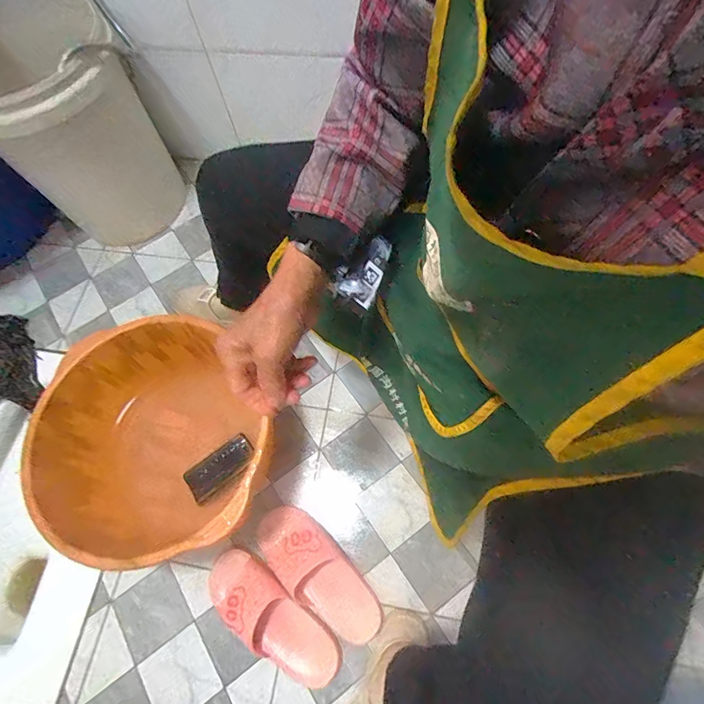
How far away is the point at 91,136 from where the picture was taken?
738 mm

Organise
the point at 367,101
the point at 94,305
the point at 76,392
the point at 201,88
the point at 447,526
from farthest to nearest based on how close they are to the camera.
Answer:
1. the point at 201,88
2. the point at 94,305
3. the point at 76,392
4. the point at 447,526
5. the point at 367,101

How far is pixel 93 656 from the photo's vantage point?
0.64 metres

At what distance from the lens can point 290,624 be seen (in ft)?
2.01

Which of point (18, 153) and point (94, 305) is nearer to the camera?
point (18, 153)

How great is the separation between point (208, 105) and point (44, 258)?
0.56 meters

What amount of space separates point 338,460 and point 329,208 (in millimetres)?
521

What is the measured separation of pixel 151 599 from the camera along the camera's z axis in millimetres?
665

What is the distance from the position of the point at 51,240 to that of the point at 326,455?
0.82m

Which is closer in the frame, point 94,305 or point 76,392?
point 76,392

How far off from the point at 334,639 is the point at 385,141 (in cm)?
67.2

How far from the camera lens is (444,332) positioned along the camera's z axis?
1.120 ft

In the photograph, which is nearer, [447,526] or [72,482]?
[447,526]

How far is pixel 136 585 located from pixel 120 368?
14.38 inches

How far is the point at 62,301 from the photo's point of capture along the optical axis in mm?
878

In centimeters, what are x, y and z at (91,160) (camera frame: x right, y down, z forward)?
(-51.3, -37.8, 79.4)

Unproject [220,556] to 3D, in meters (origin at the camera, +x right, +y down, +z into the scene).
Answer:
(-0.217, 0.338, 0.666)

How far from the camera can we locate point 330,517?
0.69m

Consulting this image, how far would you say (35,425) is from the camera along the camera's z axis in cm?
61.2

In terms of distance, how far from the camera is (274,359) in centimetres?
32.2

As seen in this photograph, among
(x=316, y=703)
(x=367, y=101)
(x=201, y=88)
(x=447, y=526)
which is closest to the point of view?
(x=367, y=101)

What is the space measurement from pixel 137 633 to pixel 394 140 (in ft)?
2.64

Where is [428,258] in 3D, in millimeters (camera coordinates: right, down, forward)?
(49, -59, 254)
